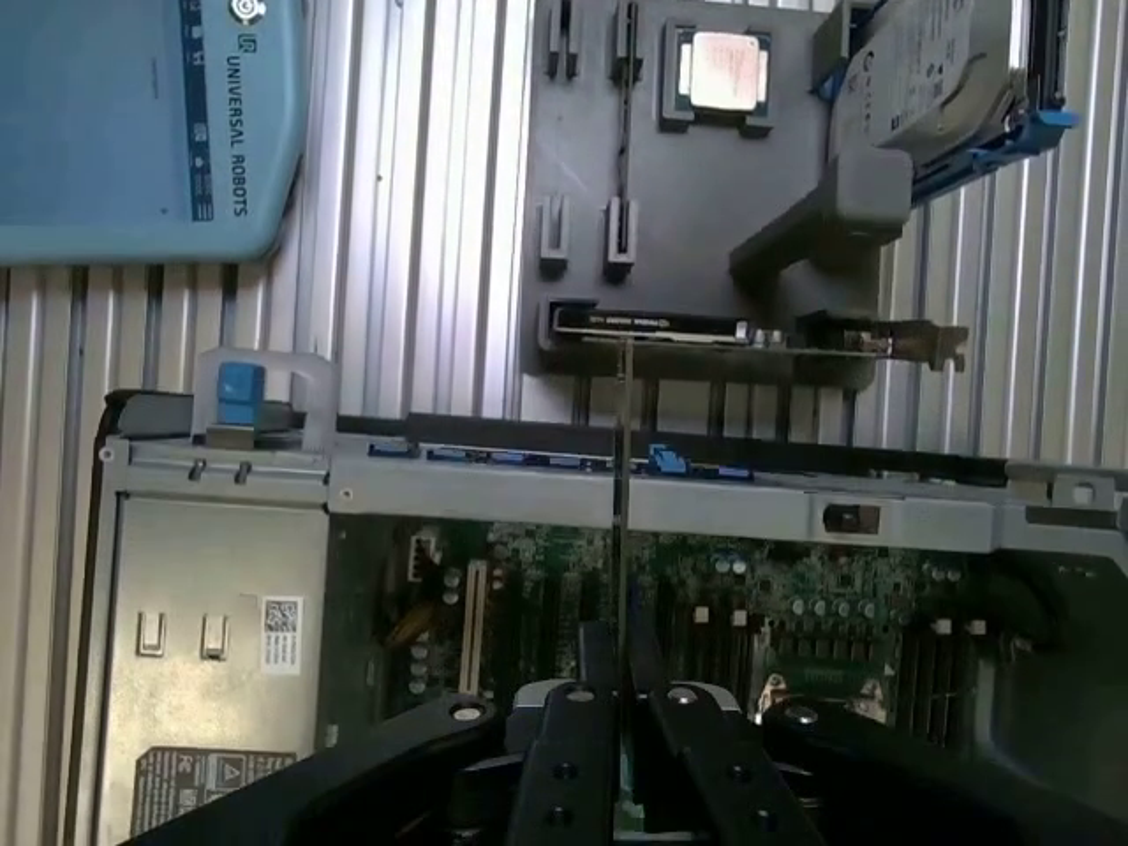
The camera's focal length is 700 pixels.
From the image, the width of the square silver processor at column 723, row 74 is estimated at 2.0 in.
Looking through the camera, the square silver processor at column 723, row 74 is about 15.0 in away.
